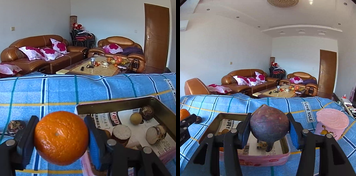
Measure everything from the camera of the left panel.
In camera coordinates, the orange at (61,138) has a depth of 8.2 centimetres.
Between the surface at (148,141) and the table at (24,95), the object deeper in the scene is the table at (24,95).
Seen from the camera, the blue plaid cloth at (44,95) lies at a depth of 27.8 centimetres.
The distance from the camera to the surface at (12,40) exceeds that to the surface at (54,147) by 205.5 centimetres.
